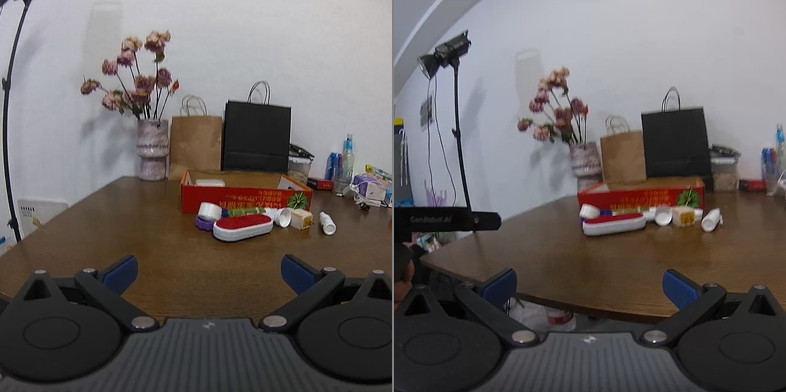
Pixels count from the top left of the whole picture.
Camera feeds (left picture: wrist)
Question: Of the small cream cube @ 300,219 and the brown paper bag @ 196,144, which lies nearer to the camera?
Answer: The small cream cube.

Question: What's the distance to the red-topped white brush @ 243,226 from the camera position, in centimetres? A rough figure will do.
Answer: 41 cm.

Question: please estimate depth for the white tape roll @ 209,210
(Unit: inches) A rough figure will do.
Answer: 17 in.

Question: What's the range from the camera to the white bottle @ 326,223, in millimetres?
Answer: 437 mm.

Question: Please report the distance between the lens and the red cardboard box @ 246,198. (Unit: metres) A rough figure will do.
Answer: 0.53 m.

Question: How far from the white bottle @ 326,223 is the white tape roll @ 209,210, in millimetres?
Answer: 265 mm.

